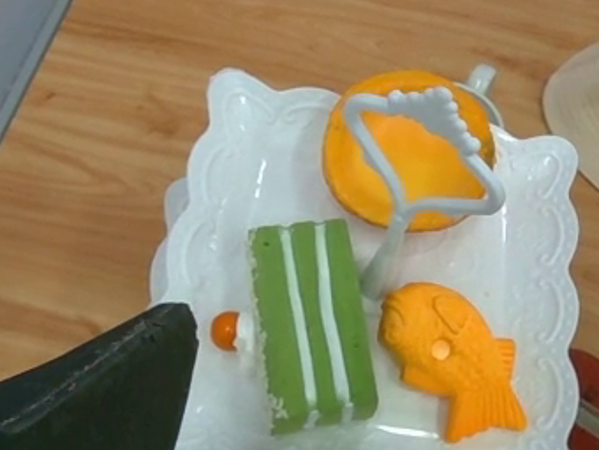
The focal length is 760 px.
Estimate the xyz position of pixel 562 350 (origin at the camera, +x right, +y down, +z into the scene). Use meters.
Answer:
(0.094, 0.045, 0.261)

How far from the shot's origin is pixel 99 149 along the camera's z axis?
0.600m

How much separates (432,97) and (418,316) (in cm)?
10.1

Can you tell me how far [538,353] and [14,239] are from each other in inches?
16.34

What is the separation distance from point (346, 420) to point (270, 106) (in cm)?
12.2

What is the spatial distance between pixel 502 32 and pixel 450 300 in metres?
0.479

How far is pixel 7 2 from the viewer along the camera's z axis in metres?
0.641

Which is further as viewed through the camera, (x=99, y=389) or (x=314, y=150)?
(x=314, y=150)

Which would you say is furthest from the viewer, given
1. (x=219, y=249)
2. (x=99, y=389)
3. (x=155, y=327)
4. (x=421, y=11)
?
(x=421, y=11)

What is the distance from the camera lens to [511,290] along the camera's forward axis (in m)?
0.273

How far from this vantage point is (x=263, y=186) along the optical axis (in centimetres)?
28.3

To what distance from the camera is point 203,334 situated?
0.850ft

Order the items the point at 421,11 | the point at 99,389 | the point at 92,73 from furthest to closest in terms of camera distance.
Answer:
the point at 421,11 → the point at 92,73 → the point at 99,389

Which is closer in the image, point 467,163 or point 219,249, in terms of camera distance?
point 467,163

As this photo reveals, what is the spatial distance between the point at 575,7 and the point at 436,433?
557mm

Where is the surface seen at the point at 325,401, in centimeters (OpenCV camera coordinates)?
(0.8, 5.3, 23.0)

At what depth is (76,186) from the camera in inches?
23.07

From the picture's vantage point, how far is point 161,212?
0.577 metres

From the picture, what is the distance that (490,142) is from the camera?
0.273 meters

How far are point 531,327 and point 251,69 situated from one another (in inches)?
16.73

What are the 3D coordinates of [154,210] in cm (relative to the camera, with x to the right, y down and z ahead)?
(-10.3, -1.0, 57.7)

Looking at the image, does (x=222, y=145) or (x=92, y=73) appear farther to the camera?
(x=92, y=73)

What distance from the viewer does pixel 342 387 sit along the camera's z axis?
0.232 metres
